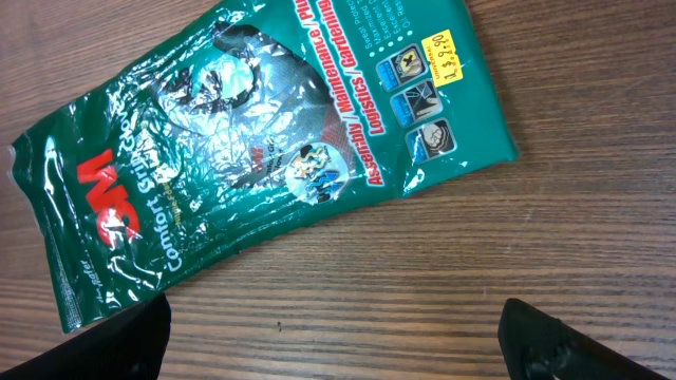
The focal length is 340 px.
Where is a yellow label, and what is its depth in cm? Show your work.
Pixel: (437, 45)
Edges: (435, 35), (450, 83)
Size in pixels = sqrt((450 - 435)**2 + (83 - 35)**2) = 50 px
Physical size ~ 2.1 cm
Depth = focal length * physical size / size in pixels = 340 * 2.1 / 50 = 14.3 cm
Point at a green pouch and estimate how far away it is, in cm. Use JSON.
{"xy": [311, 107], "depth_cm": 16.4}
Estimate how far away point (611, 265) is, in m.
0.141
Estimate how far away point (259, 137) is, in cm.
17.5
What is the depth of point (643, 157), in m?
0.136
